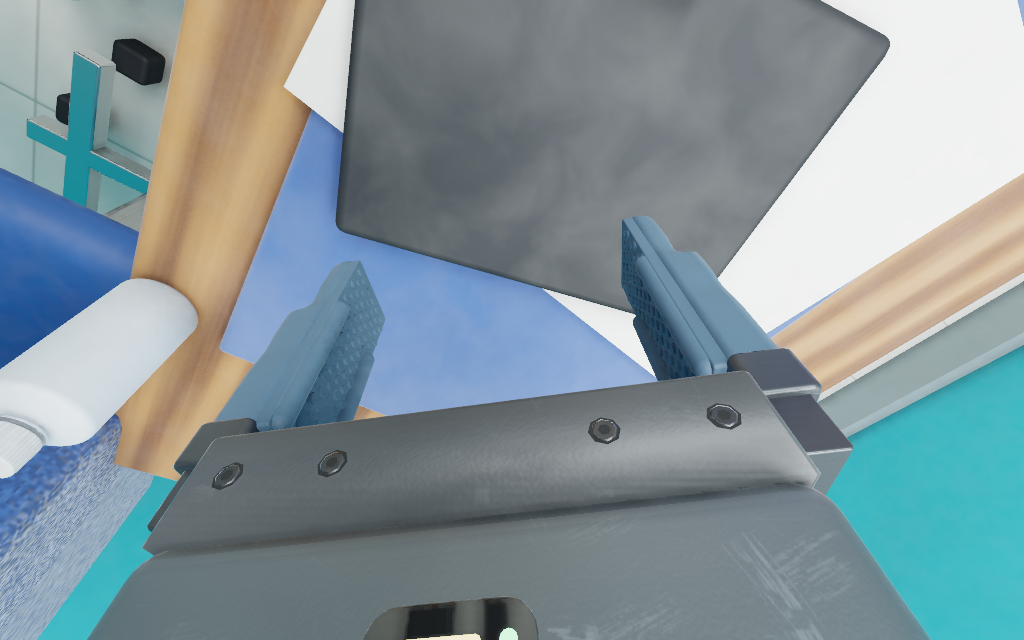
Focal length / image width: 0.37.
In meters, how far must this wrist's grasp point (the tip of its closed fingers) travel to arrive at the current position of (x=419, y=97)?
0.104

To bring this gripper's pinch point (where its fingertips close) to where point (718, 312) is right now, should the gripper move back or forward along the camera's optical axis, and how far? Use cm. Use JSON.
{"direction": "back", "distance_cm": 6.0}

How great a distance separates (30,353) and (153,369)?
0.179ft

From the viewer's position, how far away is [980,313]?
49.58 inches

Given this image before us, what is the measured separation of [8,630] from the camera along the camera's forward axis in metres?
0.373

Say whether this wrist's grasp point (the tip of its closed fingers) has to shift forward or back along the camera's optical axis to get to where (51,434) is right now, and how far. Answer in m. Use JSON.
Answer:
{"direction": "forward", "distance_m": 0.059}

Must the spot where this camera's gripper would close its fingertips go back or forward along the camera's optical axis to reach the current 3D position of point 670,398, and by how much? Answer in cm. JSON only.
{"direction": "back", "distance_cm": 8.8}

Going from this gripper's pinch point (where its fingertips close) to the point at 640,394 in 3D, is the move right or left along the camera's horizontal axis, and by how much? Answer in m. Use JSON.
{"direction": "right", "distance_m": 0.027}

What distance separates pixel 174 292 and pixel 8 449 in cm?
12.0

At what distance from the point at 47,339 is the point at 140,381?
0.155 feet

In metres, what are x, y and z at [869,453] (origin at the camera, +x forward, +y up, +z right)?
(1.373, -0.457, 1.225)

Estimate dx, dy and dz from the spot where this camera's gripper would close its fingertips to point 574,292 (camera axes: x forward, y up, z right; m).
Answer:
(0.110, 0.000, 0.047)

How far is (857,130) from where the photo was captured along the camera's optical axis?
0.722 ft

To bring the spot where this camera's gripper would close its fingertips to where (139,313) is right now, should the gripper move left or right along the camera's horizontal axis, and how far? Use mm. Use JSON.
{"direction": "left", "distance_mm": 232}

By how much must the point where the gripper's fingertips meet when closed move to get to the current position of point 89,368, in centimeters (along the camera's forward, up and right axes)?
(6.9, -4.5, -22.7)

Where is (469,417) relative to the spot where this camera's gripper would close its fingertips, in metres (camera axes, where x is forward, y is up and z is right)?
(-0.085, -0.034, -0.001)

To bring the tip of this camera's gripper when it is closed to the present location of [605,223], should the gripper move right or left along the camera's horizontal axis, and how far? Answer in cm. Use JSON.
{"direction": "right", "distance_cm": 6.1}

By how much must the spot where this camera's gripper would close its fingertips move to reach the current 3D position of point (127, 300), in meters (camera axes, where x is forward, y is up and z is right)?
(0.105, -0.006, -0.241)

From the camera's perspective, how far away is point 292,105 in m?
0.218

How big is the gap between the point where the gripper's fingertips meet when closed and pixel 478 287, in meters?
0.127
